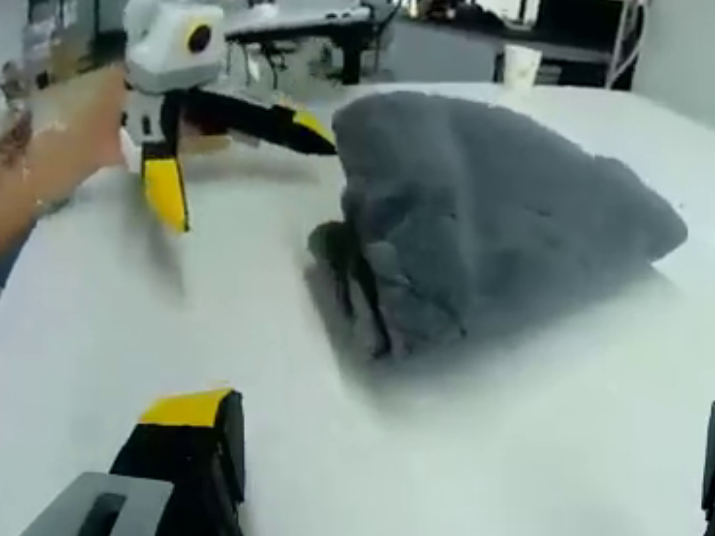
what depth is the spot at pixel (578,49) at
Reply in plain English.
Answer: Looks like 77.1 in.
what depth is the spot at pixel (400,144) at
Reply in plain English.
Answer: Looks like 6.5 in.
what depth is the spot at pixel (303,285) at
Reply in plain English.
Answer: Looks like 9.6 in.
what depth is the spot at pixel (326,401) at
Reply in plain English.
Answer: Looks like 7.1 in.
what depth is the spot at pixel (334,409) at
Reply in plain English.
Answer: Looks like 6.9 in.
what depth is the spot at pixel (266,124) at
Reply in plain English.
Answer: Looks like 12.6 in.
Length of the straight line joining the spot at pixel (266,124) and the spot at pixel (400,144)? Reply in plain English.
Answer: 7.6 in or so.
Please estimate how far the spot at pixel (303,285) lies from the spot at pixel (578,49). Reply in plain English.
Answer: Straight line: 100.2 in.
